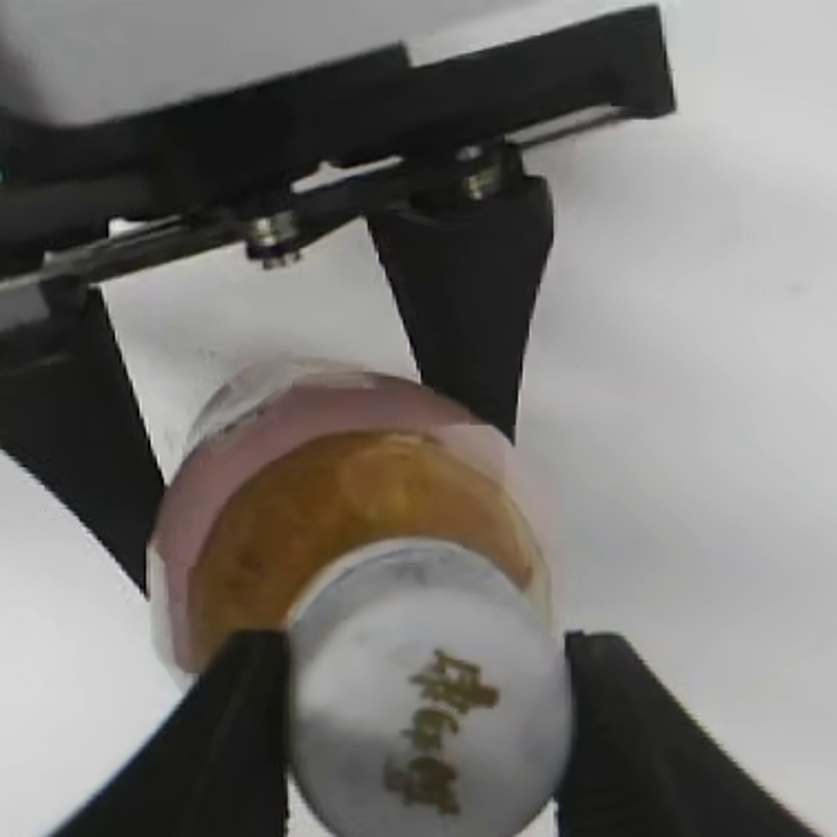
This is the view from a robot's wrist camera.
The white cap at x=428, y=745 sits 11.2 cm from the camera.
